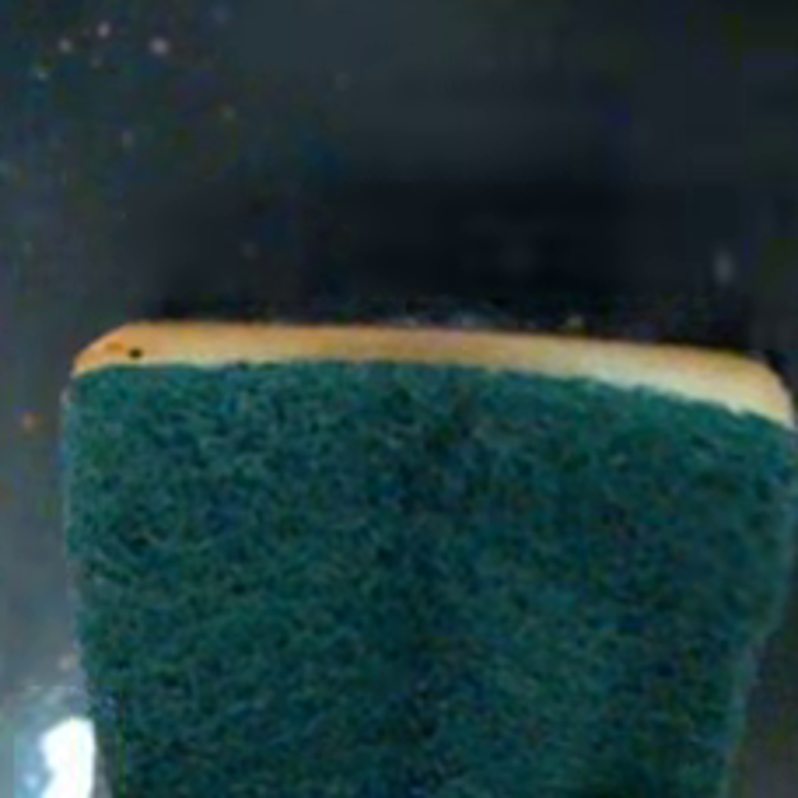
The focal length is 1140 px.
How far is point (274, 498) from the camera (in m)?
0.090
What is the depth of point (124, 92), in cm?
10.6
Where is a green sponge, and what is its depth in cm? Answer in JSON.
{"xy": [432, 568], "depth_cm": 9.1}
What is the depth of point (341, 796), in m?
0.096
